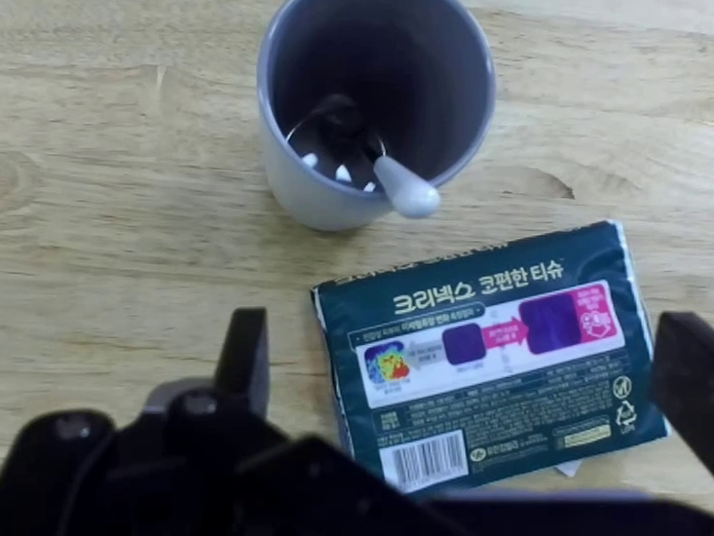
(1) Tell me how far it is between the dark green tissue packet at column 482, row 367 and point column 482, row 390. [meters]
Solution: 0.010 m
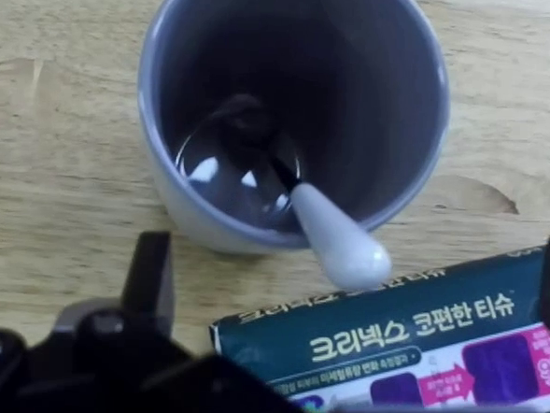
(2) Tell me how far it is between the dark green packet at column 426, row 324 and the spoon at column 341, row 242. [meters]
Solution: 0.147 m
